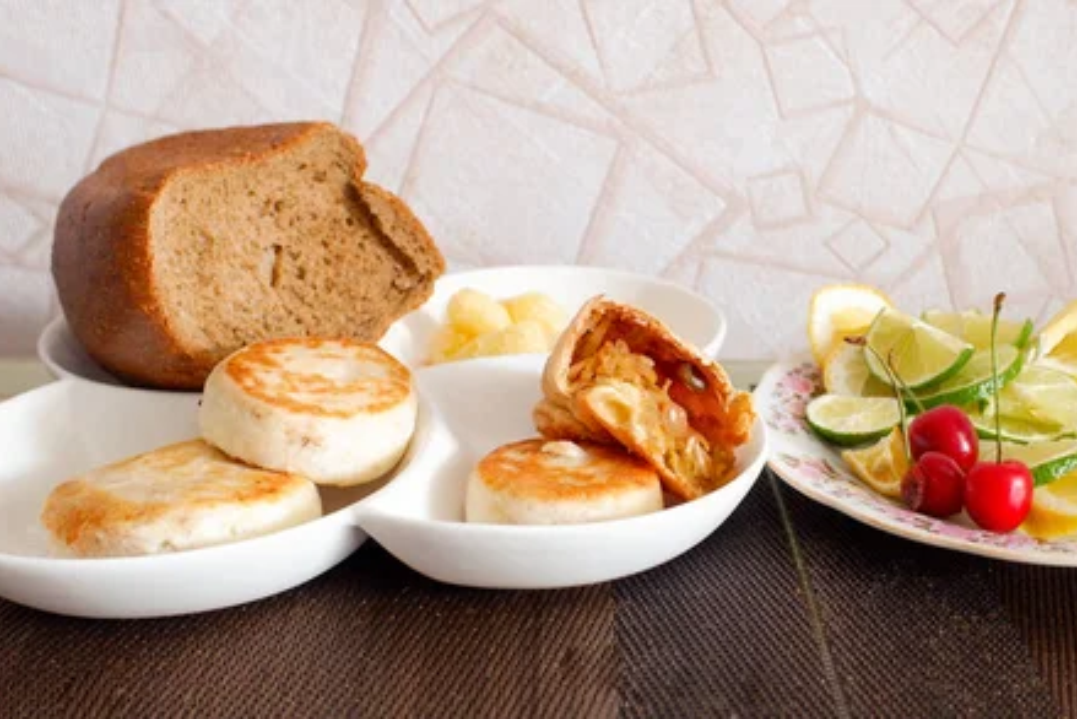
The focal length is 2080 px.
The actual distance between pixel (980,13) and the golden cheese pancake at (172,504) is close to 482 mm.
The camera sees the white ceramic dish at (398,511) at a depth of 659 mm.
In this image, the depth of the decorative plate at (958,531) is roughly 676 mm.
